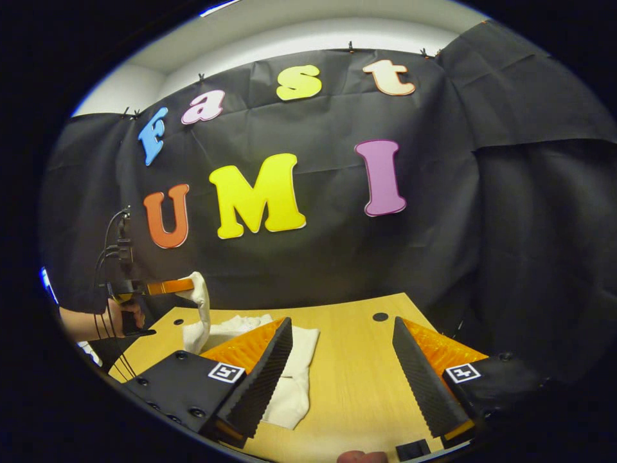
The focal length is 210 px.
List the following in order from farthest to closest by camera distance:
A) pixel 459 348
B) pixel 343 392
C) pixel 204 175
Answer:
1. pixel 204 175
2. pixel 343 392
3. pixel 459 348

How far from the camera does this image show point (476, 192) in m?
0.614

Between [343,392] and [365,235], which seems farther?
[365,235]

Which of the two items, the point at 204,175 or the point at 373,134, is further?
the point at 204,175

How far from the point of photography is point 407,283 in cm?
74.0

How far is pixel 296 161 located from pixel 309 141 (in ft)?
0.333

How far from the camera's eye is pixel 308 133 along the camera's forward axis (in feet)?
2.315

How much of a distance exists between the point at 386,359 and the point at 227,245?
0.708 m

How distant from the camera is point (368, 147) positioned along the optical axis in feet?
2.225

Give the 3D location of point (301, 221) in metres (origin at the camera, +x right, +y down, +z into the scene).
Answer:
(-0.027, -0.041, 0.744)

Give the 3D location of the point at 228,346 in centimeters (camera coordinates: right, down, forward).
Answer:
(-5.2, 7.7, 10.0)

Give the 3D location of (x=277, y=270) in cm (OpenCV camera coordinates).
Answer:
(-12.3, 16.8, 77.6)

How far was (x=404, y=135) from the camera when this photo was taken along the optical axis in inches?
25.80

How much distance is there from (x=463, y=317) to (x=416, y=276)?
0.399 meters

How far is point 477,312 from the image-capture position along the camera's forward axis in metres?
0.604

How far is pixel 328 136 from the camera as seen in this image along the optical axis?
69.8cm

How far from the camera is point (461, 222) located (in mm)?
651

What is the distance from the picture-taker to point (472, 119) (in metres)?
0.534

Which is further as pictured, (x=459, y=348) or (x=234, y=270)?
(x=234, y=270)

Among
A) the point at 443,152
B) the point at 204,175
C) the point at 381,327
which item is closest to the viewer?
the point at 381,327

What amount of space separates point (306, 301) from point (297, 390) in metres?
0.461

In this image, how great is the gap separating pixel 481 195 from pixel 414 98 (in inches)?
22.08

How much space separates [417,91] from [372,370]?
46.10 inches
